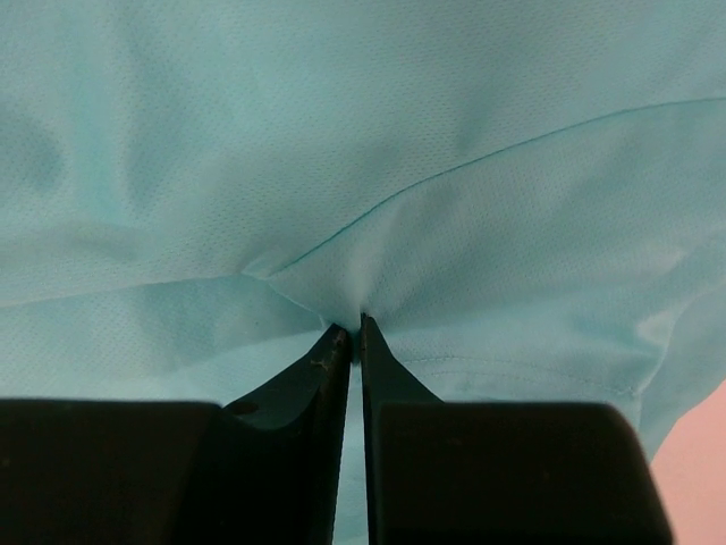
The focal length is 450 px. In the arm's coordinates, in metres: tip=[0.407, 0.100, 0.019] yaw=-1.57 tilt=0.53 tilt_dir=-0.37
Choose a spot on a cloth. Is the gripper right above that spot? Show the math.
Cloth: pixel (235, 176)
Going straight down, the gripper lands at: (353, 319)
Error right in the picture ≈ -0.034 m
Error up in the picture ≈ 0.050 m
Picture right, in the arm's axes = (cos(yaw), sin(yaw)) = (cos(-1.57), sin(-1.57)) = (0.001, -1.000)
Picture up, in the arm's axes = (-sin(yaw), cos(yaw)) = (1.000, 0.001)
Move = error right × picture right + error up × picture up = -0.034 × (0.001, -1.000) + 0.050 × (1.000, 0.001) = (0.050, 0.034) m
Goal = tip + move = (0.407, 0.100) + (0.050, 0.034) = (0.457, 0.134) m
Length of the move = √(0.050² + 0.034²) = 0.060 m
Lined up (within 0.02 m)? 0.060 ≥ 0.02, so no
